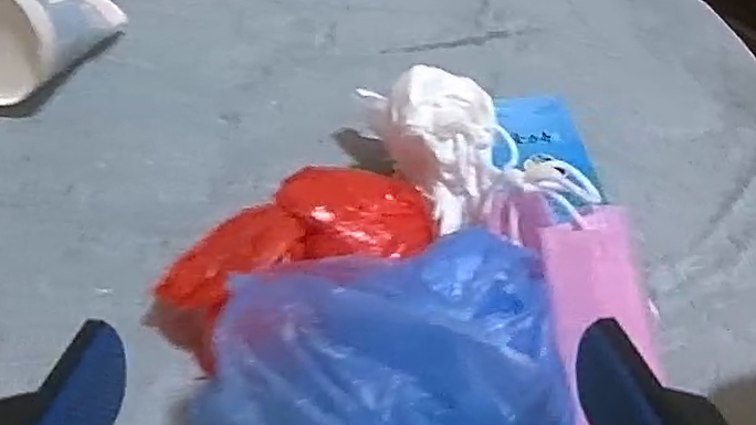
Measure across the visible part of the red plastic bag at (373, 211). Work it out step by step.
Real span ≈ 4.2 cm
Opposite edges: (288, 213), (430, 211)
Span in pixels = √((430 - 288)² + (213 - 211)²) = 142 px
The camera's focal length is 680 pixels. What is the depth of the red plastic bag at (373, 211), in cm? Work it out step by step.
Distance from the camera = focal length × real span / span in pixels = 680 × 4.2 / 142 = 20.1 cm
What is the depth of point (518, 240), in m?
0.183
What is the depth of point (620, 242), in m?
0.182
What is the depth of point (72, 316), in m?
0.201
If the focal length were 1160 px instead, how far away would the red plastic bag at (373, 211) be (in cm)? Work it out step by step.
Distance from the camera = focal length × real span / span in pixels = 1160 × 4.2 / 142 = 34.3 cm
